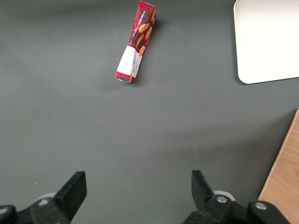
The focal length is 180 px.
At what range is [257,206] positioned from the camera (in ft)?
0.309

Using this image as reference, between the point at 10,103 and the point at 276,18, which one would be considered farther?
the point at 10,103

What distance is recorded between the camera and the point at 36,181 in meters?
0.660

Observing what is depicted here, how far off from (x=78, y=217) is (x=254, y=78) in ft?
2.608

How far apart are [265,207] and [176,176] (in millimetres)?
575

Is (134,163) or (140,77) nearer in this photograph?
(140,77)

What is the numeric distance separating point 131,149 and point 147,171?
0.317 feet

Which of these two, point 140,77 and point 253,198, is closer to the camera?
point 140,77

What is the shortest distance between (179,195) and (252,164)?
276 millimetres

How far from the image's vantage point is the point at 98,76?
0.597 meters

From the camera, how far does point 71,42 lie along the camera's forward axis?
0.583 m

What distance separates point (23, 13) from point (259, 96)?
80.8 cm

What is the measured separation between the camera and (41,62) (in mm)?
595

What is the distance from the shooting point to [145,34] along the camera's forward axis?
0.520 meters

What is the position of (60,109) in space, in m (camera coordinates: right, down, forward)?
(-0.309, -0.019, 0.617)

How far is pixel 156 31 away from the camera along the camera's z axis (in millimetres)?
572

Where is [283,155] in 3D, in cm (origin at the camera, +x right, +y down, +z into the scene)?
(42.9, 13.3, 58.3)

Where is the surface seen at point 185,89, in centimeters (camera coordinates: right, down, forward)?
(11.4, -8.1, 59.5)

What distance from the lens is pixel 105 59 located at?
58.8 cm

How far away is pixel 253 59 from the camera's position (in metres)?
0.571

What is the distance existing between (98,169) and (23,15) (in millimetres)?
562
